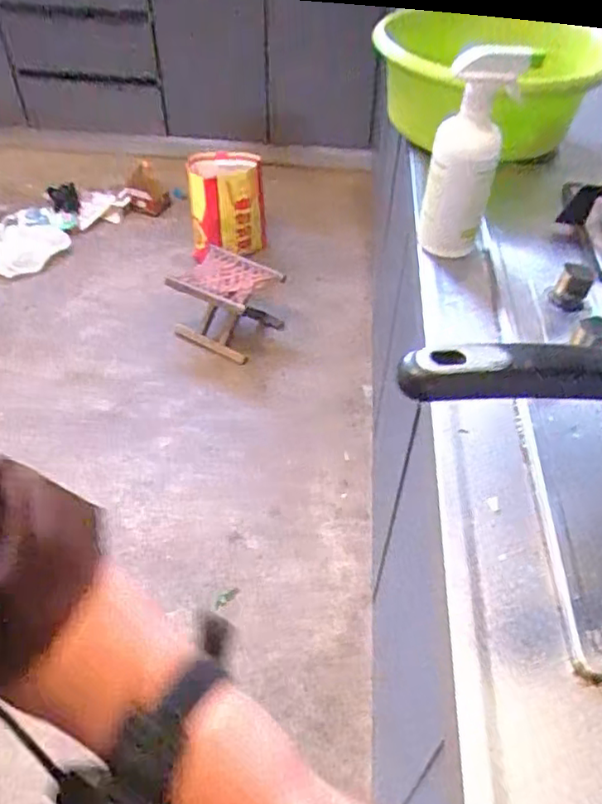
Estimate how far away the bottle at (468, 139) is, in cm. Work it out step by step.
Endpoints: (499, 45), (434, 256)
Real size ≈ 24.7 cm
Size in pixels = √((499 − 434)² + (256 − 45)²) = 221 px
Focal length ≈ 620 px
Depth = focal length × real size / size in pixels = 620 × 24.7 / 221 = 69.3 cm
